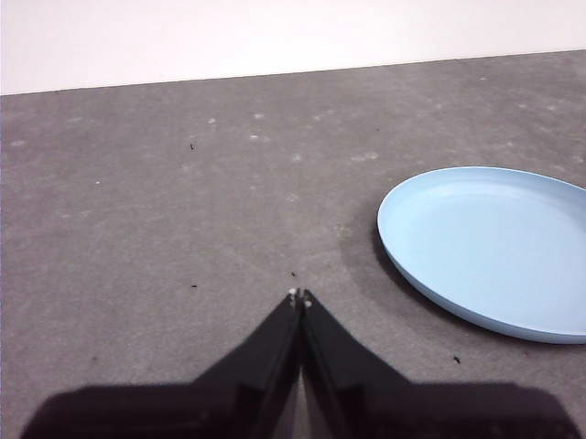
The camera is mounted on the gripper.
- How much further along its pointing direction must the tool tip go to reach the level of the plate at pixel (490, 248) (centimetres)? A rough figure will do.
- ~18 cm
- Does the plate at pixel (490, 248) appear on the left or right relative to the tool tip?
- right
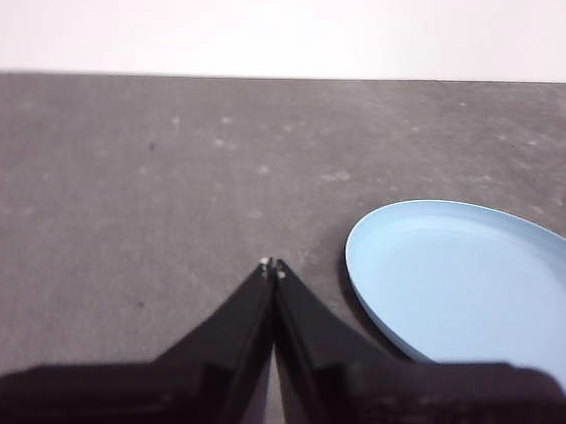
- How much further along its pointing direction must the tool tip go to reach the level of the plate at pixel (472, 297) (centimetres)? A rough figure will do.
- ~17 cm
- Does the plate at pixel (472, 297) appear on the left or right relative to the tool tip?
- right
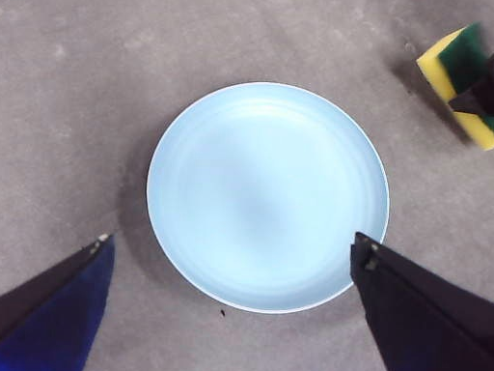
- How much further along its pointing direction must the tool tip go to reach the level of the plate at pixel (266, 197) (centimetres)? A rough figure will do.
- ~23 cm
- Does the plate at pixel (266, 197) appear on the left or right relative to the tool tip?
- right
